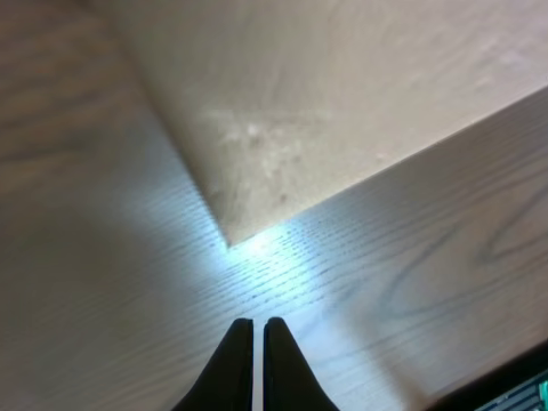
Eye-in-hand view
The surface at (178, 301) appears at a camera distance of 250mm.
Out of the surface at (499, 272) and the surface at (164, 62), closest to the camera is the surface at (164, 62).
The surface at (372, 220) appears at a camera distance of 268mm.
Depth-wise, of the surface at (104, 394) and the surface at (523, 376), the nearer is the surface at (104, 394).
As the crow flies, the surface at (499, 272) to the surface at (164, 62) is 316mm.
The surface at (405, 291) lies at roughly 306mm from the camera.
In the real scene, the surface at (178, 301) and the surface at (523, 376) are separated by 359mm, point to point.
